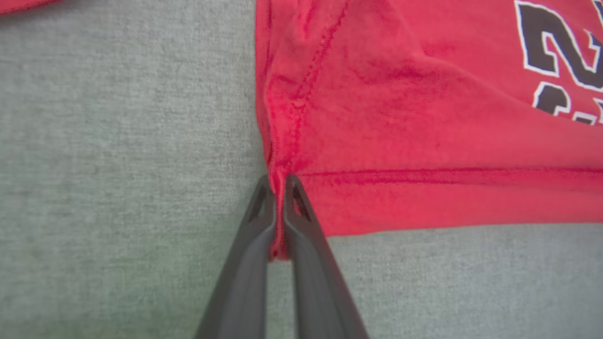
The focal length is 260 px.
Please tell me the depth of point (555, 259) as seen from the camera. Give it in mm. 137 mm
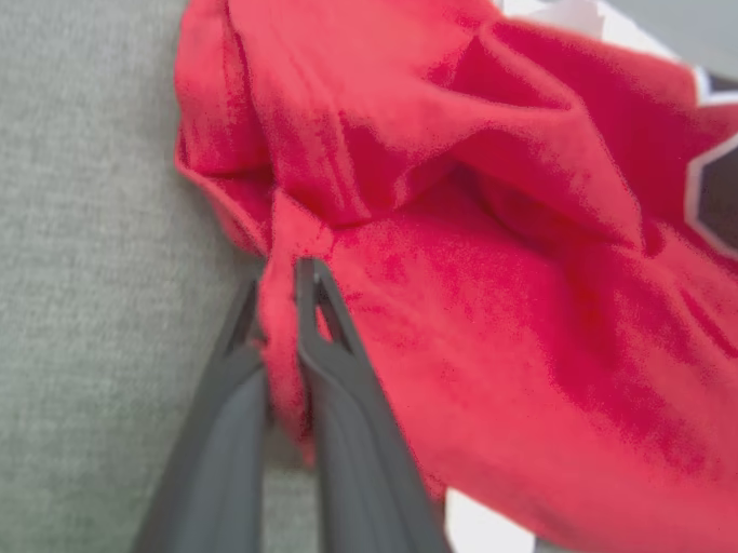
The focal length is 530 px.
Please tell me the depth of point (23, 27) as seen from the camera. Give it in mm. 123 mm
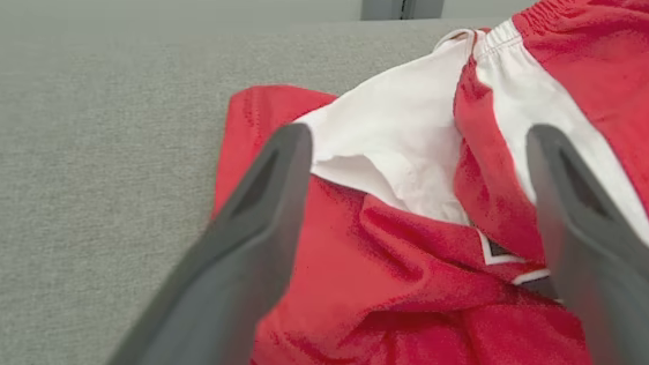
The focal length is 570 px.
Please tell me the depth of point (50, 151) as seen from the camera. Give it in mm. 305 mm
